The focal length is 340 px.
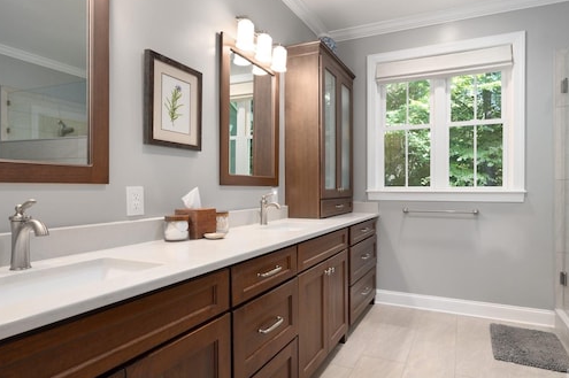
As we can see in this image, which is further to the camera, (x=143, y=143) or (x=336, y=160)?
(x=336, y=160)

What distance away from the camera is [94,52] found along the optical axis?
1364mm

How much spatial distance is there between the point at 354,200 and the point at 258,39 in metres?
1.69

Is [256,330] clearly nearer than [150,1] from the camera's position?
Yes

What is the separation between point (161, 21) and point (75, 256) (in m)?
1.10

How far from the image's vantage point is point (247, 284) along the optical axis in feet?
4.12

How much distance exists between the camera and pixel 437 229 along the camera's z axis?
2878 mm

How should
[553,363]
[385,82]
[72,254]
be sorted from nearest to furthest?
[72,254] < [553,363] < [385,82]

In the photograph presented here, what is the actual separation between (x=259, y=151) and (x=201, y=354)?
151cm

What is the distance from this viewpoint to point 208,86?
1.95 metres

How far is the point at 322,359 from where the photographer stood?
1877 millimetres

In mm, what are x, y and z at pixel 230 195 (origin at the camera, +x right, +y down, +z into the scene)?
(-318, 43, 2116)

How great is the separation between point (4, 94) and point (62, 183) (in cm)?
31

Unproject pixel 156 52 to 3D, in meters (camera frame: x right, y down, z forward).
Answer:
(-0.57, -0.62, 1.63)

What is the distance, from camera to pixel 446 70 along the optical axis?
2801mm

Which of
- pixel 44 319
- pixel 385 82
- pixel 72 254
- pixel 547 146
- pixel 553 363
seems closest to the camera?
pixel 44 319

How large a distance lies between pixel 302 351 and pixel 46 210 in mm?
1216

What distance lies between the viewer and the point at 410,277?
2978mm

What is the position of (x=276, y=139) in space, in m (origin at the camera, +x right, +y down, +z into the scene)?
(-0.05, -0.37, 2.57)

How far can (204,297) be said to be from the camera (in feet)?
3.50

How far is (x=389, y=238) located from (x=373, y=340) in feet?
3.30

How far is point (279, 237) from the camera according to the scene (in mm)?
1588

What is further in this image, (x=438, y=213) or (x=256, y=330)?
(x=438, y=213)
